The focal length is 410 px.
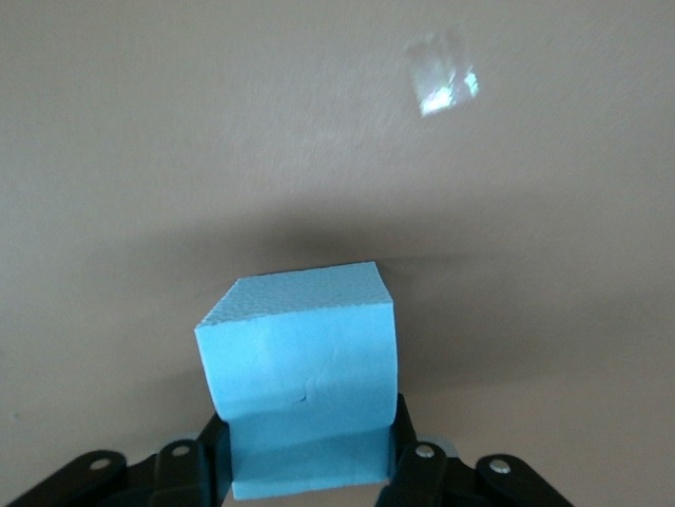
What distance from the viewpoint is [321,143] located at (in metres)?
0.176

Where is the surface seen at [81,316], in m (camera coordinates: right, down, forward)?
(-0.122, 0.027, 0.191)

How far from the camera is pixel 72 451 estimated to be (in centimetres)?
20.5

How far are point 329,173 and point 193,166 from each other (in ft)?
0.195

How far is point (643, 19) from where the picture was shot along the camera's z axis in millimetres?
167

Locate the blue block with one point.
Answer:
[301,370]

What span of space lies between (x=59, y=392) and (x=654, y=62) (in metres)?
0.309

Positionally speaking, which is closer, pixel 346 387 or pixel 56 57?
pixel 346 387

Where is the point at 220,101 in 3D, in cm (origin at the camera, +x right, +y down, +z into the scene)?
(-5.1, -6.6, 17.3)

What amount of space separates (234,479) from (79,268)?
0.121m

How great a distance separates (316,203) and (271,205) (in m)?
0.020

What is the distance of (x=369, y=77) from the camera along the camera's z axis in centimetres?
17.1

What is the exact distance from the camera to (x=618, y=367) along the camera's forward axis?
7.77 inches

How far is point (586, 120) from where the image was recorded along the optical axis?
0.573ft

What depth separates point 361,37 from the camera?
0.551 ft

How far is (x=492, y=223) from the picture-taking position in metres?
0.183

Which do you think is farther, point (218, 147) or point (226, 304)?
point (218, 147)
